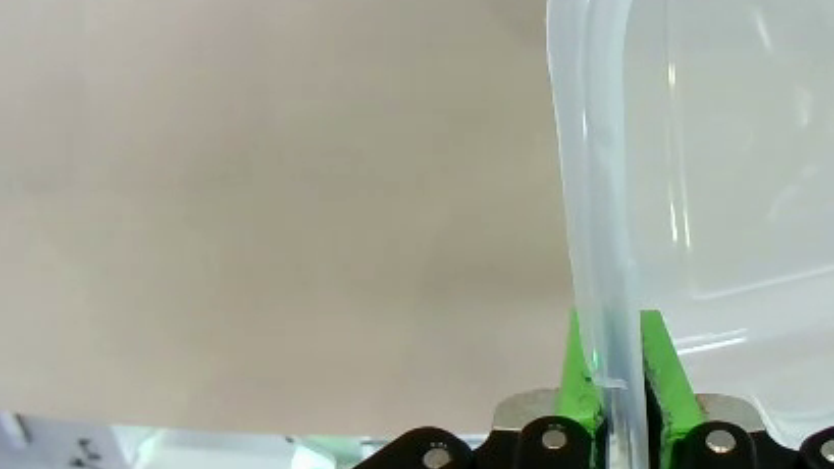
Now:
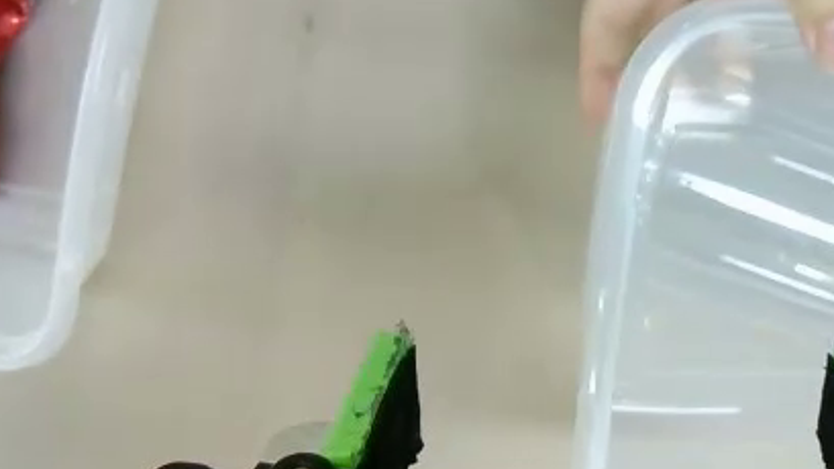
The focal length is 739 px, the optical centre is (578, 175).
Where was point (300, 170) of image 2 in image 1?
out of view
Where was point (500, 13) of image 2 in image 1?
out of view
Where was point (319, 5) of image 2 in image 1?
out of view
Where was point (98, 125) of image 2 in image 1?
out of view
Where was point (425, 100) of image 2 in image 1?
out of view
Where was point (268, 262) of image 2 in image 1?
out of view
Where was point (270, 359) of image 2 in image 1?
out of view
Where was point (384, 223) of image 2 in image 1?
out of view
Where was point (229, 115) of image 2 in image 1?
out of view
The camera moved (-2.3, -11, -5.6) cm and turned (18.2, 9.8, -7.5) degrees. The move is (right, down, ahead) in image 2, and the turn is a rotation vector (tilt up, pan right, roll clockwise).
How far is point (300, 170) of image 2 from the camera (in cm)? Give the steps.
Match in image 1: out of view, so can't triangulate
Depth ≈ 33.4 cm
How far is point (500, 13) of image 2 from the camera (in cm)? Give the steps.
Match in image 1: out of view, so can't triangulate
Depth ≈ 34.7 cm
